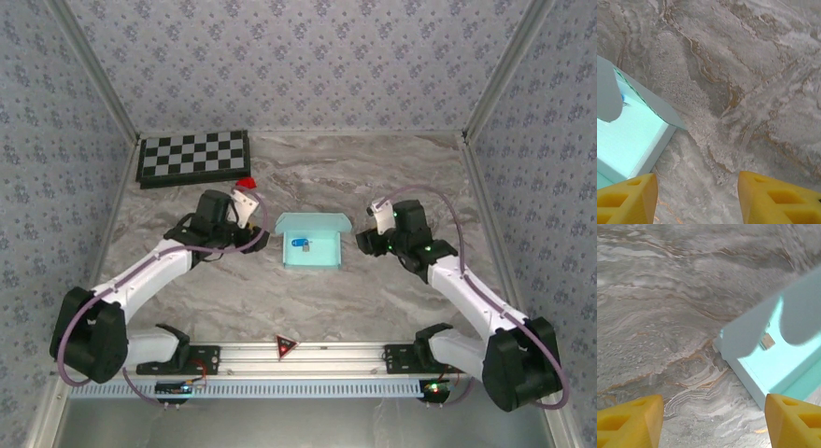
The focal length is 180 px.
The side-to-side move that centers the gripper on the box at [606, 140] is eleven centimetres left.
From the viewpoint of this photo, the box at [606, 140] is twenty-three centimetres away.
